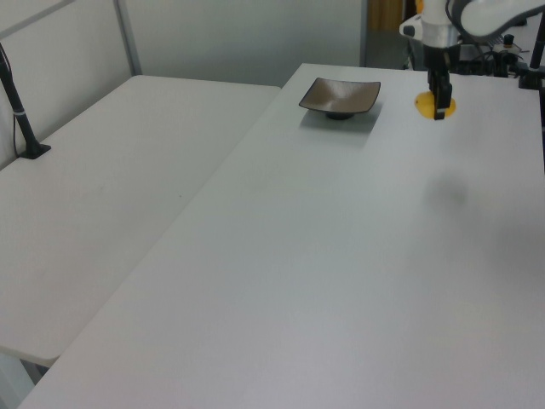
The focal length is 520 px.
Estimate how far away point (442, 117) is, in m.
1.15
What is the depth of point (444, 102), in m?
1.12
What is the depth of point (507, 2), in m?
0.86
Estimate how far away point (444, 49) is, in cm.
107.9
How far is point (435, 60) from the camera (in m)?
1.07
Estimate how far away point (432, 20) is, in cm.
101.5
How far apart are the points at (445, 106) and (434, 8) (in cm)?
21.3
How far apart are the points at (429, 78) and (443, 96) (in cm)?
8.2
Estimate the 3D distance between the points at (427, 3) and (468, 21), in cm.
13.3
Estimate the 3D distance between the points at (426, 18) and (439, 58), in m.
0.09
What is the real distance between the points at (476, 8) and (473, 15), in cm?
1.3
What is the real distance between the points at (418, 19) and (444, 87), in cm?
14.9
